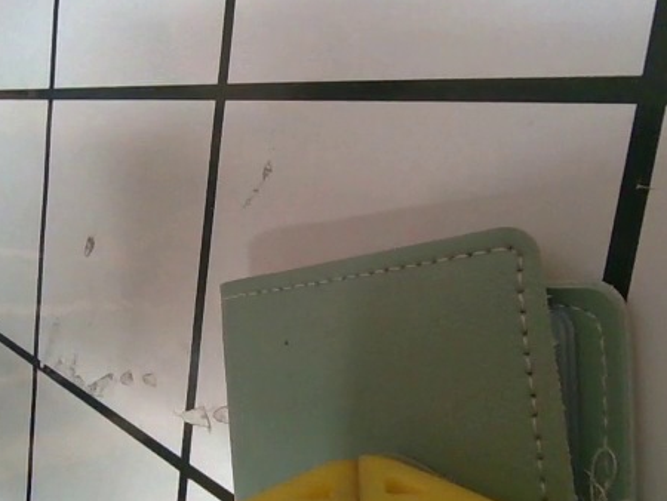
Of the two, point (584, 186) and point (156, 438), the farther is point (156, 438).
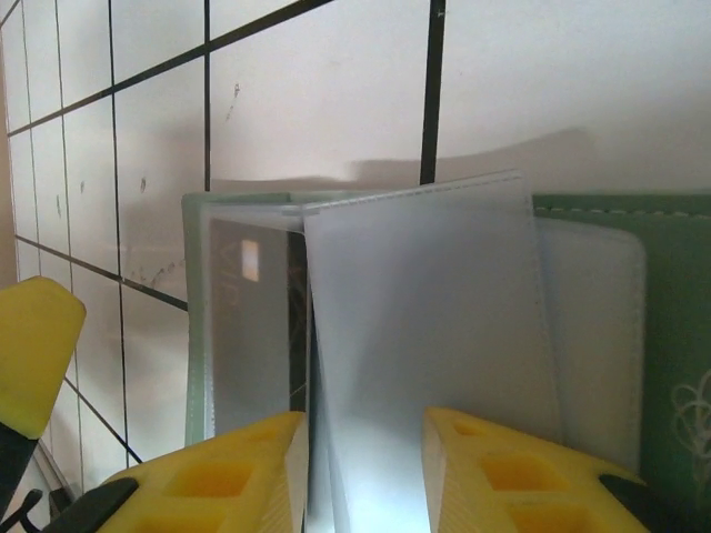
Of the two, point (200, 80) and point (552, 395), the farther is point (200, 80).
